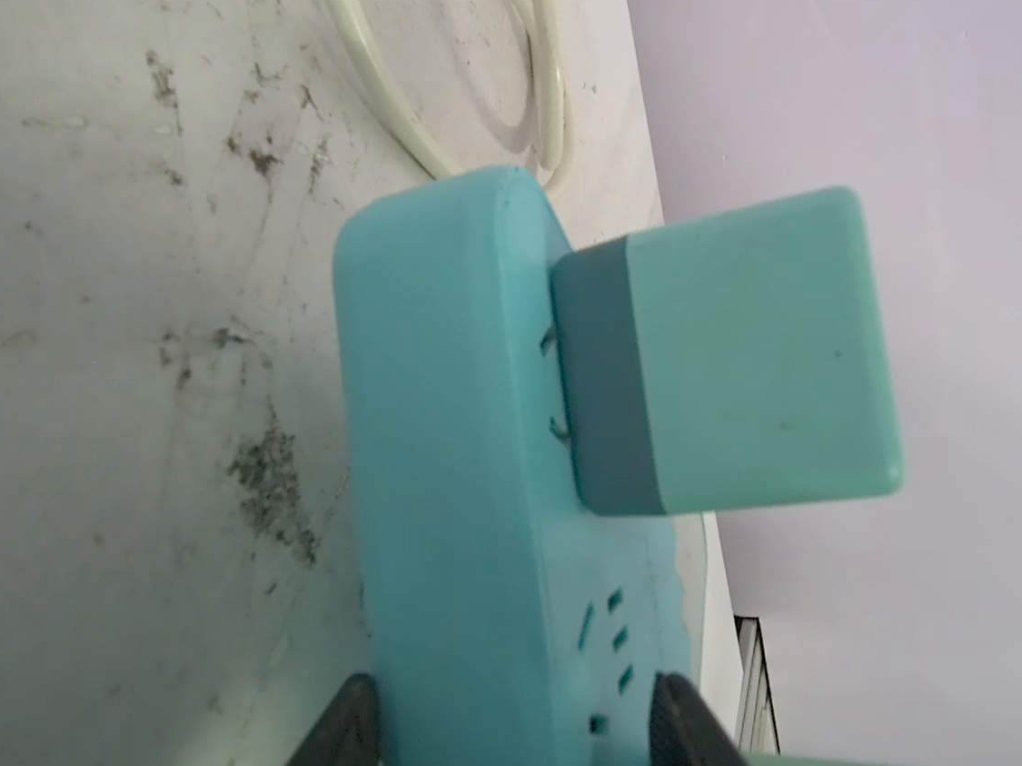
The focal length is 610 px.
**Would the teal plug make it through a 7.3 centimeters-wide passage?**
yes

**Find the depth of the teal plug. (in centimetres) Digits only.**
8.4

